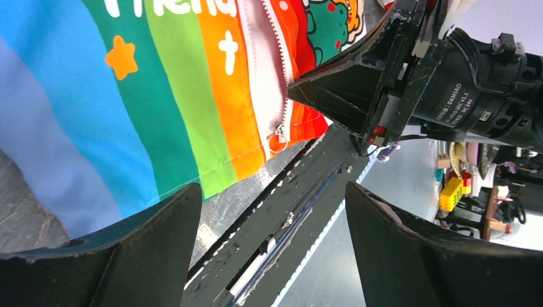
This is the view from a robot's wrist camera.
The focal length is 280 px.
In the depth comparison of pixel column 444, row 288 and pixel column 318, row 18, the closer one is pixel column 444, row 288.
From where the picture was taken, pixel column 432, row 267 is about 67 millimetres away.
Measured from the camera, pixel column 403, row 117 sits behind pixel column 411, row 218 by 93 millimetres.
